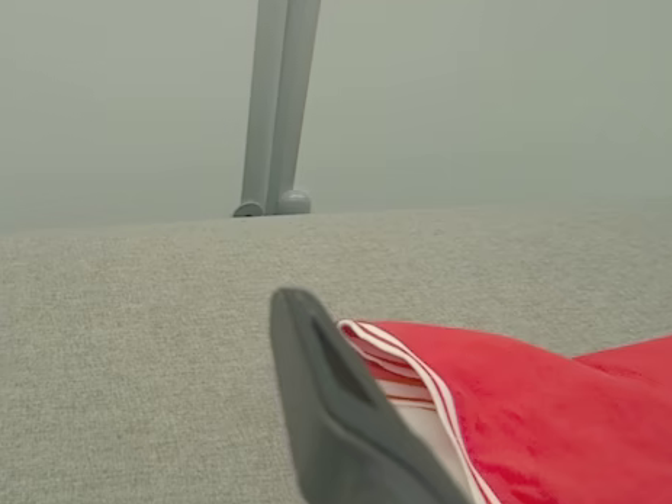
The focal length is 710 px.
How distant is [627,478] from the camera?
0.911 ft

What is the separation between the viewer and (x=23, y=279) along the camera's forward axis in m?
0.383

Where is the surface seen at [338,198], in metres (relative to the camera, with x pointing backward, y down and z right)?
(-0.892, -0.065, 0.001)

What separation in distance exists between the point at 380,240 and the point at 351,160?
0.392 metres

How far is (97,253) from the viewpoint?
0.427m

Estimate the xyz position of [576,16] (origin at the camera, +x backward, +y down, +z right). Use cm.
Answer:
(-88.6, -25.5, 25.0)

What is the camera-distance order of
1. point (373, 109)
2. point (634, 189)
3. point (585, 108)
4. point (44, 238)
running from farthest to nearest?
1. point (634, 189)
2. point (585, 108)
3. point (373, 109)
4. point (44, 238)

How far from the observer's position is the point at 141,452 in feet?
0.927

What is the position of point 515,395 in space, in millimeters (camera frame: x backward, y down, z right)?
(-308, 56, 67)

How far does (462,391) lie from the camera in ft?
0.995

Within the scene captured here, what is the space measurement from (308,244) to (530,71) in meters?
0.518

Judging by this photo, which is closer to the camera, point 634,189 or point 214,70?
point 214,70

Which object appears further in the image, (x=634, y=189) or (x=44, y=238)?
(x=634, y=189)

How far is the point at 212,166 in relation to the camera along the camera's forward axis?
2.597 ft

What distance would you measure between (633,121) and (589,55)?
0.115 metres

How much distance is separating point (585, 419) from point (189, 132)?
0.556 meters

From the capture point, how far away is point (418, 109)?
87.1 cm

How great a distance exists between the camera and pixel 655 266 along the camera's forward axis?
0.513 metres

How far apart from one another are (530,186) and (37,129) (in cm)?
60.4

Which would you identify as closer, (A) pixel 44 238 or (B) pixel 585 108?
(A) pixel 44 238

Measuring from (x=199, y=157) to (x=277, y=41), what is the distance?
0.144 metres

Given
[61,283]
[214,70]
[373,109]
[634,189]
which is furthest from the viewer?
[634,189]

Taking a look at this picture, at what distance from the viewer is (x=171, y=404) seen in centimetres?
31.0
